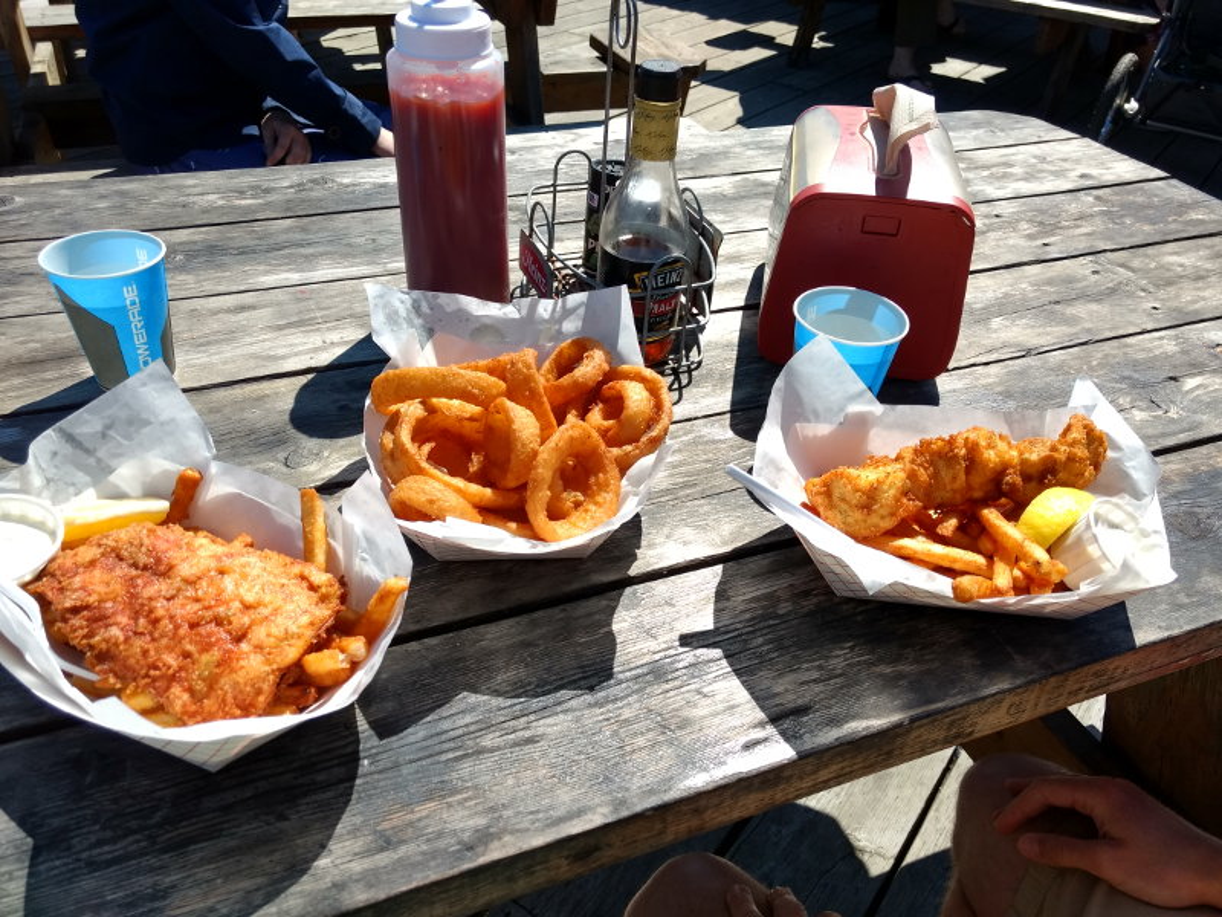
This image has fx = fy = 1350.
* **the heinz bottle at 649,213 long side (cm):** 20.1
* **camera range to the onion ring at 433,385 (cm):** 77.2
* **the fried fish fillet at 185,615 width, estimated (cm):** 8.9
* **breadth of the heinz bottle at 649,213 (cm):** 5.5
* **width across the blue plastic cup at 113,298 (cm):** 6.4
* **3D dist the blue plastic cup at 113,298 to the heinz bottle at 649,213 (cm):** 34.9
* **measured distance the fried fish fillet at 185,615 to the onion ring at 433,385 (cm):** 19.7
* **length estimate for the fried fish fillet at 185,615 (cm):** 14.5
